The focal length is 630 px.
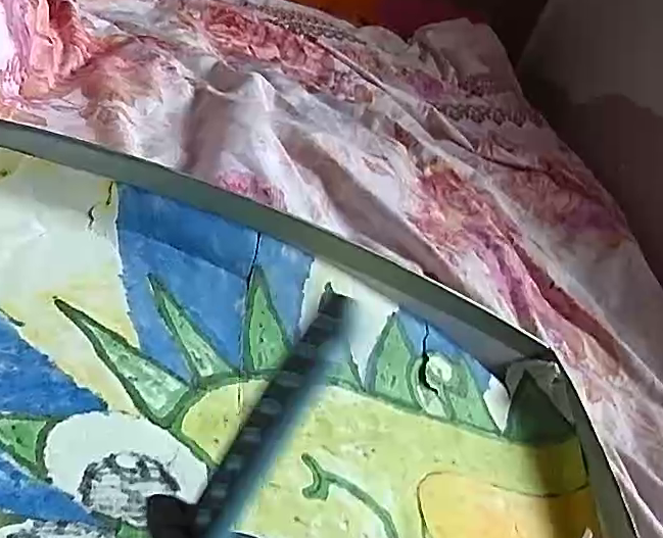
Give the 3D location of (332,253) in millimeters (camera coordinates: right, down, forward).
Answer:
(1, -8, 318)

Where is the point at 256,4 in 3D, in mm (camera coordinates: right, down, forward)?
(-108, -522, 1159)

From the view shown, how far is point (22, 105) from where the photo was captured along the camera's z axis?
418mm

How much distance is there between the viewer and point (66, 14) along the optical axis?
0.58 meters

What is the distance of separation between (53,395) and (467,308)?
22.9 cm

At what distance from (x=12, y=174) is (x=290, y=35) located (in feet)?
2.74

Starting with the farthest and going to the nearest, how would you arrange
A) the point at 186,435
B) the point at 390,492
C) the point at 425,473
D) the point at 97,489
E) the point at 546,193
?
the point at 546,193 → the point at 425,473 → the point at 390,492 → the point at 186,435 → the point at 97,489

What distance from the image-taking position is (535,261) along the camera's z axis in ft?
2.50

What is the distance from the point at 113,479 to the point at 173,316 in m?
0.09

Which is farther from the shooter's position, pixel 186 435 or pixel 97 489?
pixel 186 435

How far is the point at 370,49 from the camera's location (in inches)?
49.01

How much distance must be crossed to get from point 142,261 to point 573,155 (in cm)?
117.3

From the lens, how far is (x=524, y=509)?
0.905ft

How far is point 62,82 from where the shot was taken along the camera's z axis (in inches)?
19.82

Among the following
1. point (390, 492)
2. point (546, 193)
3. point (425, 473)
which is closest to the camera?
point (390, 492)

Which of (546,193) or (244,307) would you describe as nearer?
(244,307)

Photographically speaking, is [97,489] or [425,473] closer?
[97,489]

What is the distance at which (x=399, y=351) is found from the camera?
310 mm

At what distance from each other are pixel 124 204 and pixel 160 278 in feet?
0.14

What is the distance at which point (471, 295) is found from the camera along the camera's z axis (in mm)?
461

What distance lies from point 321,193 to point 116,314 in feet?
0.97

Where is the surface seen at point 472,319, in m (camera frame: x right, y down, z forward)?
(0.079, 0.024, 0.346)

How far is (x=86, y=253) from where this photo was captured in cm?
25.7
